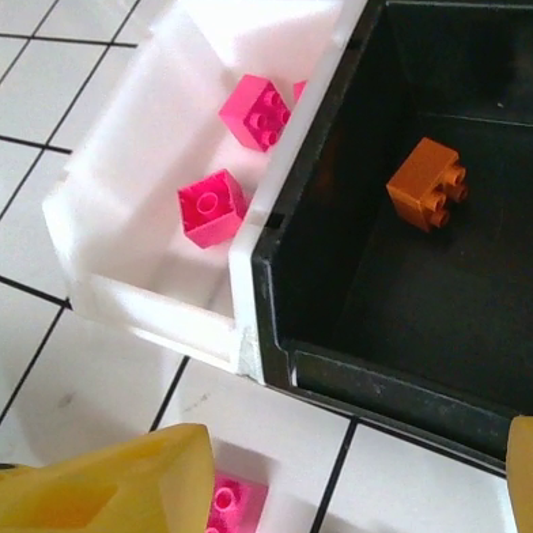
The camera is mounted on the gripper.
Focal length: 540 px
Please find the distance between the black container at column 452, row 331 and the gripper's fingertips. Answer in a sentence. From the end effector fingertips to the black container at column 452, row 331 it is 159 mm.
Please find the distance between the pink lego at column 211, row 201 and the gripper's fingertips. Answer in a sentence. From the end effector fingertips to the pink lego at column 211, row 201 it is 230 mm.
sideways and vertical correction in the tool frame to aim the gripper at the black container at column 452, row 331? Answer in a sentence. The sideways and vertical offset from the gripper's axis to the black container at column 452, row 331 is 46 mm right and 69 mm down.
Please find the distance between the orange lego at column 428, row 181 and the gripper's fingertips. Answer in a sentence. From the end effector fingertips to the orange lego at column 428, row 181 it is 170 mm.
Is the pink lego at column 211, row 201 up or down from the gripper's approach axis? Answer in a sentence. To aim directly at the pink lego at column 211, row 201, the end effector must shift, in its own frame, down.
